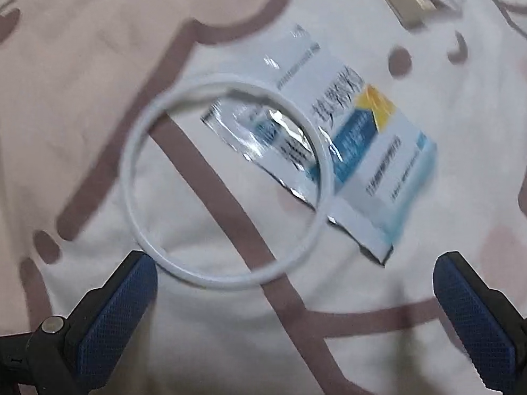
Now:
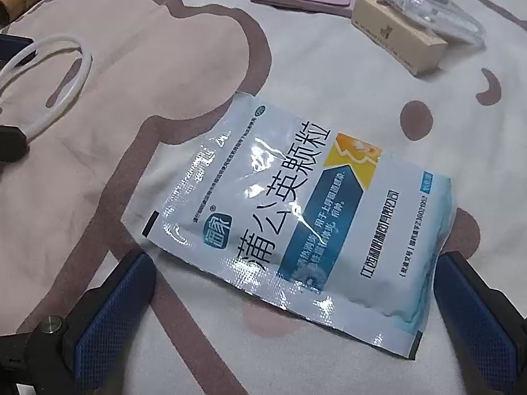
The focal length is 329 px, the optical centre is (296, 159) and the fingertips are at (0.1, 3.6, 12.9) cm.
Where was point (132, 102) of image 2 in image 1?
[169, 2]
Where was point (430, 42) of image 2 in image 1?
[423, 4]
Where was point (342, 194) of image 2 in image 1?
[364, 130]
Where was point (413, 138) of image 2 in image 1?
[395, 77]
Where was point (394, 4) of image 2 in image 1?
out of view
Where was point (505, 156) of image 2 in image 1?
[461, 105]
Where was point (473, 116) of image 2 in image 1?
[442, 69]
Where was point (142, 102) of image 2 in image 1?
[180, 4]
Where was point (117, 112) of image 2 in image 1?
[155, 10]
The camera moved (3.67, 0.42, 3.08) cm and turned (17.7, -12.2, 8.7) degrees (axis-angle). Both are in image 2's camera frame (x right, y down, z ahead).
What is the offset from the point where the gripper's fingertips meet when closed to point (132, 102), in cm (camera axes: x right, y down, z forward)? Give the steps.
In image 1: (169, 2)
Lens distortion: large, but it has little effect on this depth
With the camera's turn undone = (169, 2) rotated by (-17.7, 12.2, -8.7) degrees = (240, 132)
Shift in x = 240 − 132 = 108 px
Pixels from centre = 240 − 296 = -56 px
Depth = (focal length × move right − pixels from centre × move ahead) / shift = (329 × 3.67 − (-56) × 3.08) / 108 = (1207.43 − (-172.48)) / 108 = 1379.91 / 108 = 12.8 cm
Right of the camera ≈ -7.1 cm
Down from the camera ≈ -2.5 cm
Offset = (right, down, depth) − fingertips = (-7.1, -2.5, 12.8) − (0.1, 3.6, 12.9) = (-7.2, -6.1, -0.1) cm
Between the fingers? no
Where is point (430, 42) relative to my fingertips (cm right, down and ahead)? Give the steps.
In image 1: (423, 4)
Lens distortion: large, but it has little effect on this depth
With the camera's turn undone = (423, 4) rotated by (-17.7, 12.2, -8.7) degrees = (475, 84)
Shift in x = 475 − 430 = 45 px
Pixels from centre = 475 − 296 = 179 px
Depth = (focal length × move right − pixels from centre × move ahead) / shift = (329 × 3.67 − 179 × 3.08) / 45 = (1207.43 − 551.32) / 45 = 656.11 / 45 = 14.6 cm
Right of the camera ≈ 6.7 cm
Down from the camera ≈ -5.8 cm
Offset = (right, down, depth) − fingertips = (6.7, -5.8, 14.6) − (0.1, 3.6, 12.9) = (6.6, -9.4, 1.7) cm
Between the fingers? no
